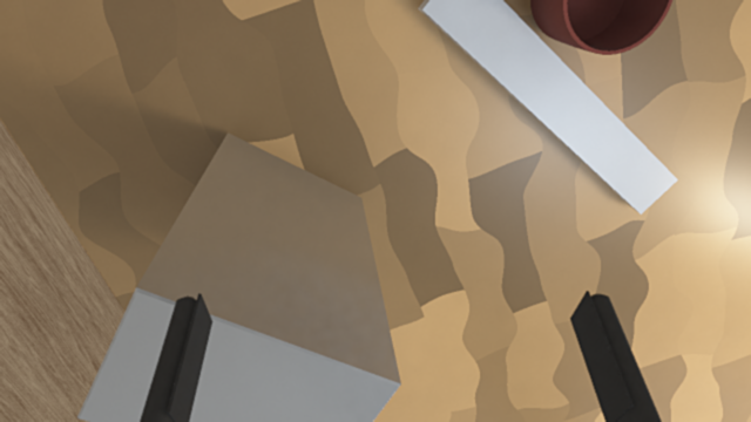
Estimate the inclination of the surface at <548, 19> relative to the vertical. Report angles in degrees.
around 2°
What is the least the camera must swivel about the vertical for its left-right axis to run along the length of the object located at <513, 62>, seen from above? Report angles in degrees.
around 40°
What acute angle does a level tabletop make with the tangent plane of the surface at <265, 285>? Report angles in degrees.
around 90°
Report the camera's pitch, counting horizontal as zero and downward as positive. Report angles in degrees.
around 64°
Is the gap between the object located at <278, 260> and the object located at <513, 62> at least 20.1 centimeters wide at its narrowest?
no
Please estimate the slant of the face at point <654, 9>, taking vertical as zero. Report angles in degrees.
around 1°
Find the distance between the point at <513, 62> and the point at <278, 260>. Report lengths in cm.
around 18.5 centimeters
